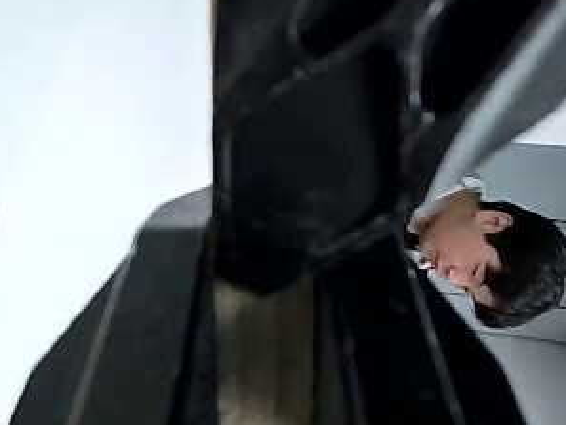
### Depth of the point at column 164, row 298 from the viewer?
I'd estimate 6.9 centimeters.

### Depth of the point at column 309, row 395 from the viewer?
I'd estimate 8.3 centimeters.

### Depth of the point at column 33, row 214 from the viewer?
I'd estimate 26.2 centimeters.

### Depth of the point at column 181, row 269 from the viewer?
I'd estimate 7.3 centimeters.

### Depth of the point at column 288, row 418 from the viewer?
I'd estimate 8.4 centimeters.

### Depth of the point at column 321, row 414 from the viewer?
I'd estimate 7.6 centimeters.

